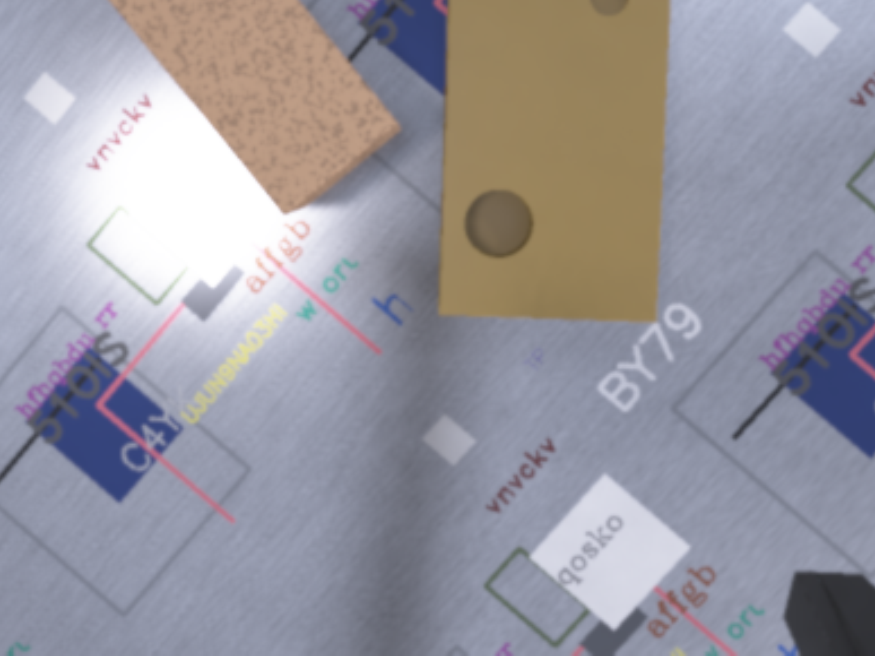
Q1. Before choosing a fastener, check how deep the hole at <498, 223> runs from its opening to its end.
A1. ~1.5 centimetres.

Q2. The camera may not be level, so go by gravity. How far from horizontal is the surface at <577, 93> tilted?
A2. ~0 degrees.

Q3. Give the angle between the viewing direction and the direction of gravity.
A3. ~8 degrees.

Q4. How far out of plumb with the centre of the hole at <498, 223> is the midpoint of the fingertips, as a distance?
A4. ~4.3 centimetres.

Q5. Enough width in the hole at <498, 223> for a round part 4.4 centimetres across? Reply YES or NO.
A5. NO.

